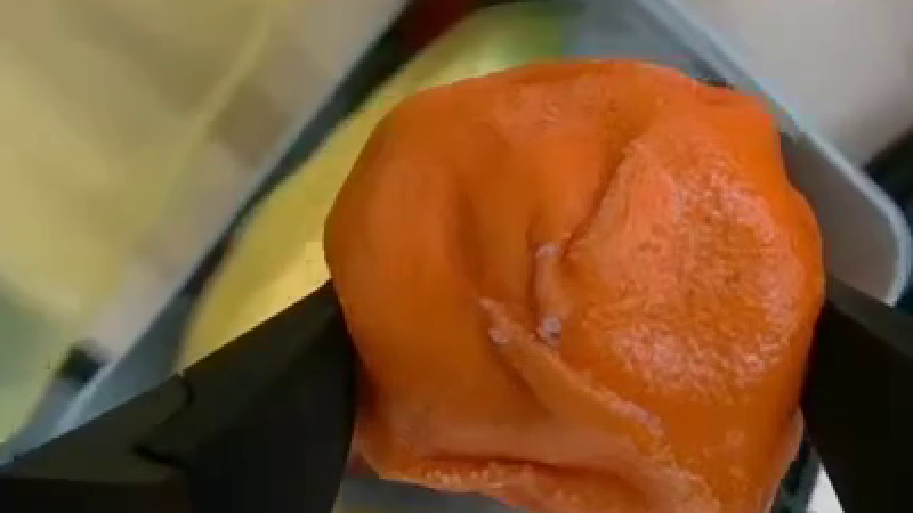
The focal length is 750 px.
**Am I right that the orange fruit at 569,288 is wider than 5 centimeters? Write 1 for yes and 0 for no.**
1

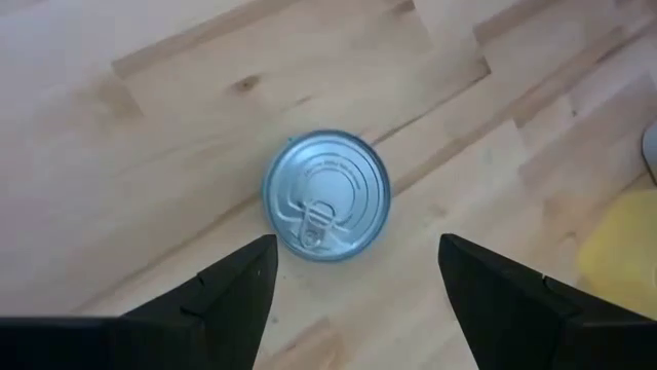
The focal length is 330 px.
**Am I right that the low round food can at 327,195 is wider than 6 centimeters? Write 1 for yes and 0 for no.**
1

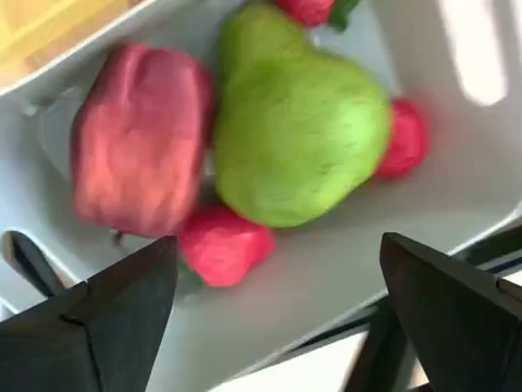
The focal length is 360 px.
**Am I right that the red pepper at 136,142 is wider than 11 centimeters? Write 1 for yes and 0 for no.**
0

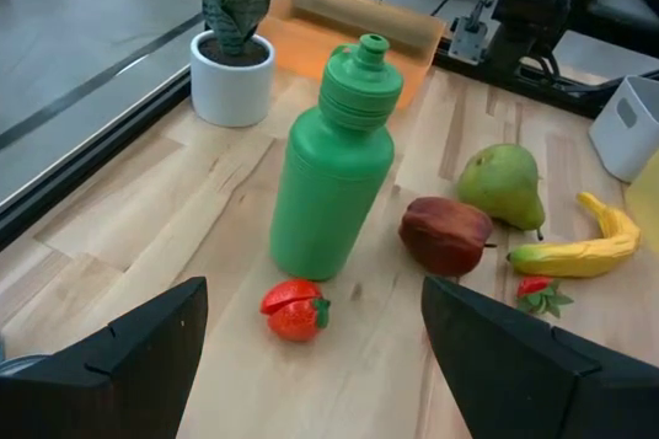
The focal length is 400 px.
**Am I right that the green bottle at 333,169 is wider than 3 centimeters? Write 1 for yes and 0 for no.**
1

